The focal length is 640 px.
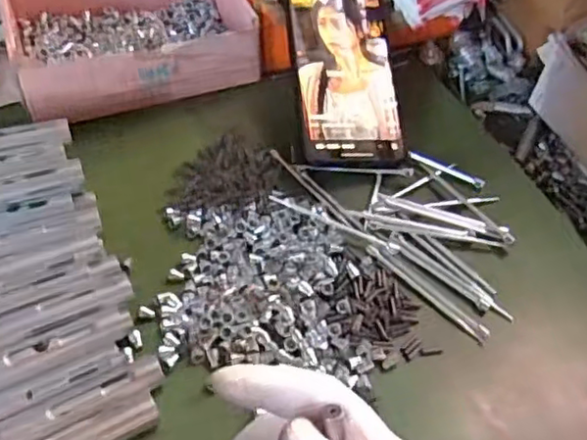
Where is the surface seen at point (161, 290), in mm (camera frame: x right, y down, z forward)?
(-79, 42, 384)

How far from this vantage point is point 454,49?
21.09 inches

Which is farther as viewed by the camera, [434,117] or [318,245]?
[434,117]

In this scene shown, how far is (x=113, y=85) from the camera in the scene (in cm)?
44.8

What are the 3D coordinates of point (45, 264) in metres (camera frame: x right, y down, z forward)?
(-0.140, 0.025, 0.366)

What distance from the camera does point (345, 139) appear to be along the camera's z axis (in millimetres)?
439

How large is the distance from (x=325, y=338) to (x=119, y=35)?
1.053ft

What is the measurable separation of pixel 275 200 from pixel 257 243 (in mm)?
35

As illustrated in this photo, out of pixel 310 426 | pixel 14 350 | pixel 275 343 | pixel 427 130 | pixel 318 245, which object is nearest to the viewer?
pixel 310 426

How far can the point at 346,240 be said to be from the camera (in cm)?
41.0

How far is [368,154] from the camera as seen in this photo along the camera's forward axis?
43.8cm

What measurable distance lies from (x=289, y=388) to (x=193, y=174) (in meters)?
0.217

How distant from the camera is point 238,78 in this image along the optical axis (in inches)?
19.01

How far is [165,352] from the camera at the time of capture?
1.172 feet

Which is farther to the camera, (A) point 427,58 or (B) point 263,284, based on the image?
(A) point 427,58

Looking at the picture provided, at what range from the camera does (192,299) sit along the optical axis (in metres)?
0.379

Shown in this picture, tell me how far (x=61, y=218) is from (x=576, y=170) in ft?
1.166

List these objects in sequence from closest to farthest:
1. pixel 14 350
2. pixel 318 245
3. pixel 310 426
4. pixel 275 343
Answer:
pixel 310 426 < pixel 14 350 < pixel 275 343 < pixel 318 245

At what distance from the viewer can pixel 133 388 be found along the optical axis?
33.8 cm

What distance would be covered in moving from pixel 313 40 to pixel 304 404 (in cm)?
28.8

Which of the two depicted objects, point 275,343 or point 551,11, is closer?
point 275,343

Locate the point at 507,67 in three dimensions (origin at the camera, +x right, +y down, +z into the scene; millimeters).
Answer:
(175, -125, 510)

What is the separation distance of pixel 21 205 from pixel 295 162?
0.593 ft
